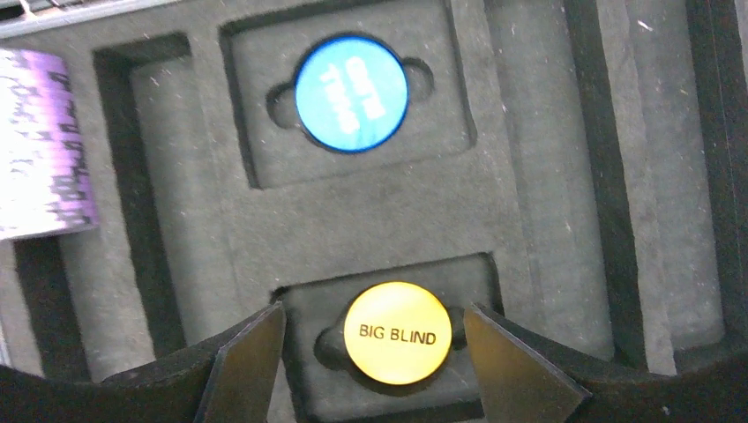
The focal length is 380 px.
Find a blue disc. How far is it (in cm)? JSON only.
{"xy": [351, 84], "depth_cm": 16.5}
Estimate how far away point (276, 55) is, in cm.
16.1
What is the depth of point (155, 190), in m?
0.175
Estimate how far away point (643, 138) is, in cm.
14.6
